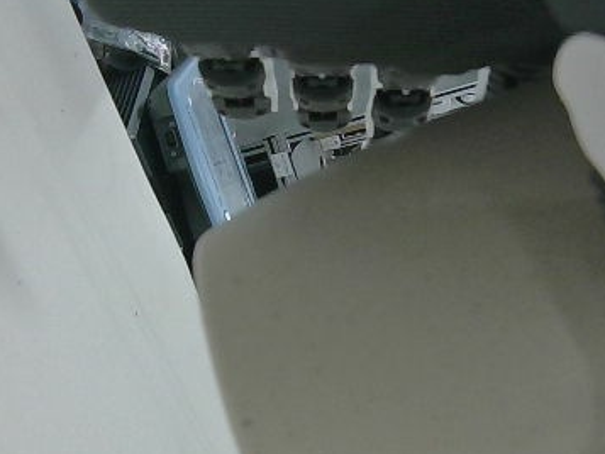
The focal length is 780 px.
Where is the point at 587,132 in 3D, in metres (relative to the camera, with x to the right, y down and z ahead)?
(0.030, -0.010, 0.083)

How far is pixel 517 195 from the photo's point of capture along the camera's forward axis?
0.110 meters

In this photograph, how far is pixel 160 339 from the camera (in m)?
0.483

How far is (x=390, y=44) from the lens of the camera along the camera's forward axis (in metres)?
0.096

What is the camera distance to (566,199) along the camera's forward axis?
0.350 ft

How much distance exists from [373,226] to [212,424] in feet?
1.490

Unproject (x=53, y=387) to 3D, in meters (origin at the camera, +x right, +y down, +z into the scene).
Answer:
(-0.105, 0.068, 0.332)

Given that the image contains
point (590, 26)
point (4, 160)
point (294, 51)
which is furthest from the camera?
point (4, 160)

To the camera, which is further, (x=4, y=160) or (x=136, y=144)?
(x=136, y=144)

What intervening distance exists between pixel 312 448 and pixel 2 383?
0.687 ft

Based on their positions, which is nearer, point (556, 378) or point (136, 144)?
point (556, 378)

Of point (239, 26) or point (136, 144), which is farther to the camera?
point (136, 144)

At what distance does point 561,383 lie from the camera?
4.13 inches

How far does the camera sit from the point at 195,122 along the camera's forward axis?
2.216 ft

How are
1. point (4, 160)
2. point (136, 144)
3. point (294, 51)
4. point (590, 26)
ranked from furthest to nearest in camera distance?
point (136, 144) → point (4, 160) → point (294, 51) → point (590, 26)

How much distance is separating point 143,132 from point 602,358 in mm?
570

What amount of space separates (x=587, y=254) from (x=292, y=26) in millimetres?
49

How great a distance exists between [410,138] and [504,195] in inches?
0.83

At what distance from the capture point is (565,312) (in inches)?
4.09

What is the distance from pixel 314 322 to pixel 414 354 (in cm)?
1.6

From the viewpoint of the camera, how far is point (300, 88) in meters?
0.160

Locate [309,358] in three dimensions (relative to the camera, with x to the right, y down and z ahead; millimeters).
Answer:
(1, 20, 118)

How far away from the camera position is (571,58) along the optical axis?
0.080 meters
